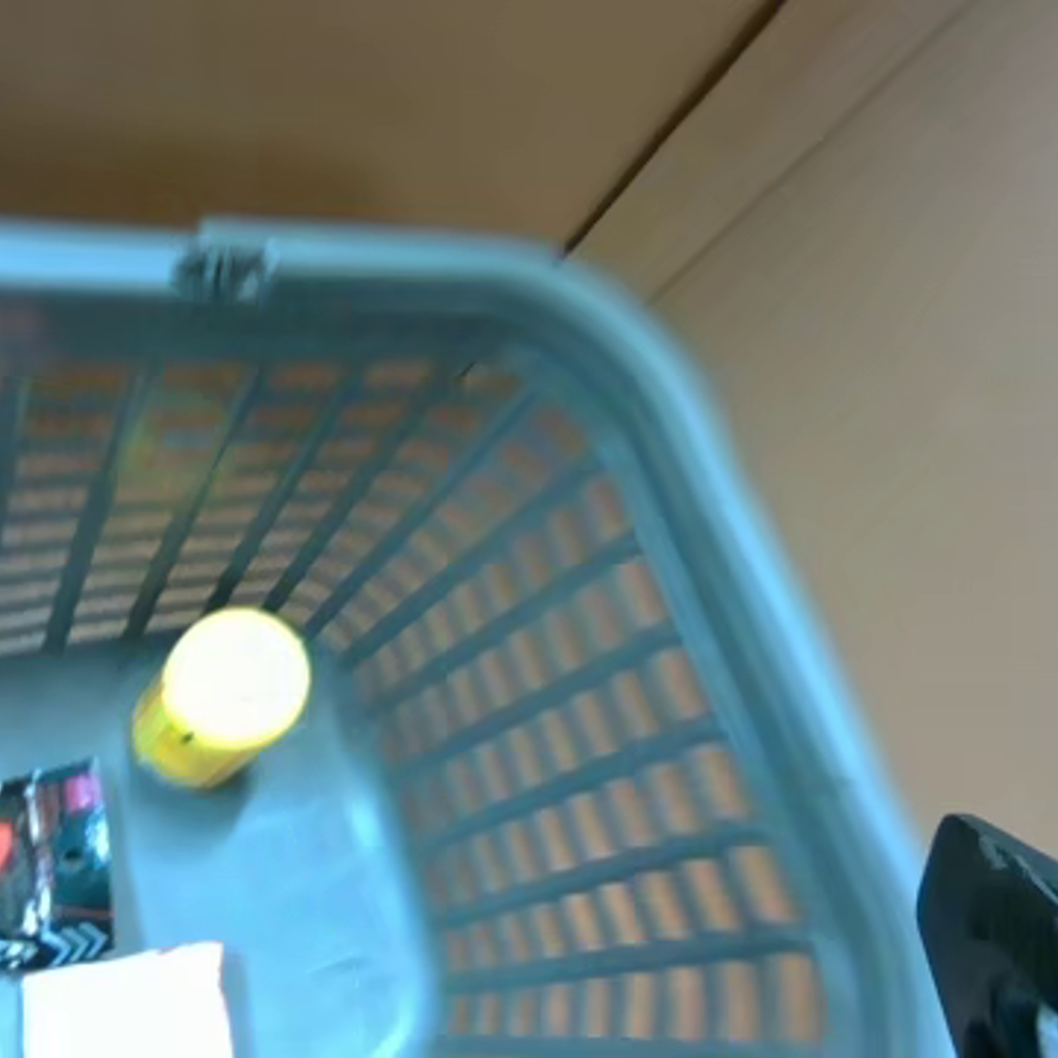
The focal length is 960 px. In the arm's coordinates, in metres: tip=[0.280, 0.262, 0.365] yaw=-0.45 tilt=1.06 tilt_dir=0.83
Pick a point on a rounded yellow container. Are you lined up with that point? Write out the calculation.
Rounded yellow container: pixel (227, 695)
Spot straight below the gripper: (22, 1027)
Gap right in the picture ≈ 0.048 m
Gap up in the picture ≈ 0.122 m
Picture right, in the arm's axes = (cos(yaw), sin(yaw)) = (cos(-0.45), sin(-0.45)) = (0.900, -0.435)
Picture up, in the arm's axes = (-sin(yaw), cos(yaw)) = (0.435, 0.900)
Move = gap right * picture right + gap up * picture up = 0.048 * (0.900, -0.435) + 0.122 * (0.435, 0.900) = (0.096, 0.089) m
Goal = tip + move = (0.280, 0.262) + (0.096, 0.089) = (0.376, 0.351) m
Distance to move = sqrt(0.096^2 + 0.089^2) = 0.131 m
Lined up (within 0.02 m)? 0.131 >= 0.02, so no
